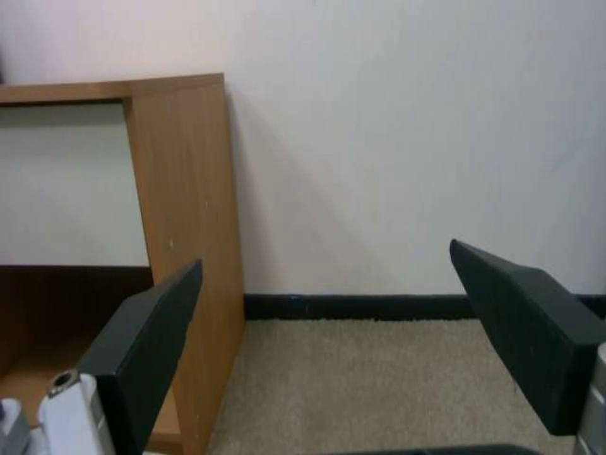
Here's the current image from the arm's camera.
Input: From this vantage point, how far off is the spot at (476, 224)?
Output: 69.0 cm
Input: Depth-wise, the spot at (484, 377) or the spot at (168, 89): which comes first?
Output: the spot at (168, 89)
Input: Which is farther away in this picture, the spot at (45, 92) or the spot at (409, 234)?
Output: the spot at (409, 234)
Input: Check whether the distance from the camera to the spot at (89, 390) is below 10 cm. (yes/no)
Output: yes
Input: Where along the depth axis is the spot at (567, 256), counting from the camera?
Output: 70.1 cm
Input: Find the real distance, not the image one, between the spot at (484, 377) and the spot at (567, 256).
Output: 30.2 cm
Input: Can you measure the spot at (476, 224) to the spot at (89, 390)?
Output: 76.2 cm
